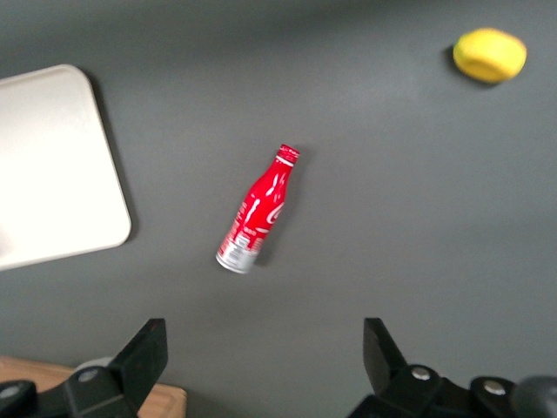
Query: Does pixel (87, 378) or pixel (367, 116) sit farther from the camera?
(A) pixel (87, 378)
(B) pixel (367, 116)
Result: B
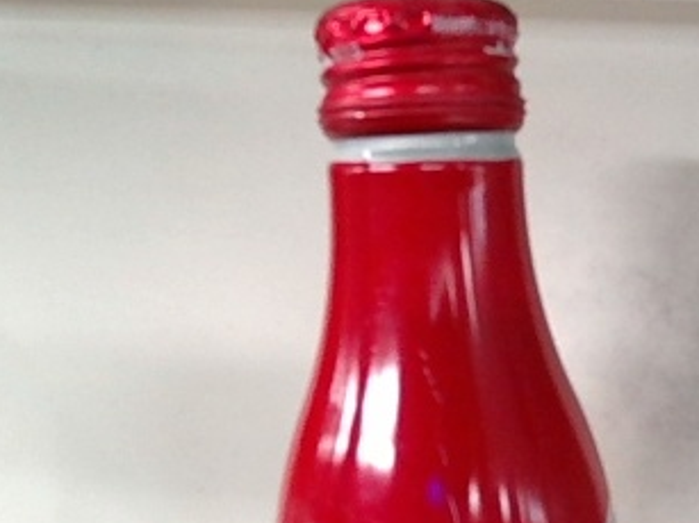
Query: Does pixel (527, 414) or pixel (640, 69) sit farther from the camera?
(A) pixel (527, 414)
(B) pixel (640, 69)
Result: B
